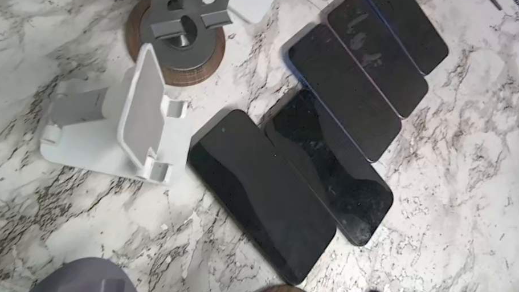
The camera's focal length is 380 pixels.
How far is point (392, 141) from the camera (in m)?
0.42
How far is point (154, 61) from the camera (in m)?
0.26
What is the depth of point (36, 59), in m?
0.32
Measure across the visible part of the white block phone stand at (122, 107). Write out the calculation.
True span ≈ 10.6 cm
Edges: (56, 95), (188, 120)
Apparent span = sqrt((188 - 56)^2 + (120 - 95)^2) = 134 px
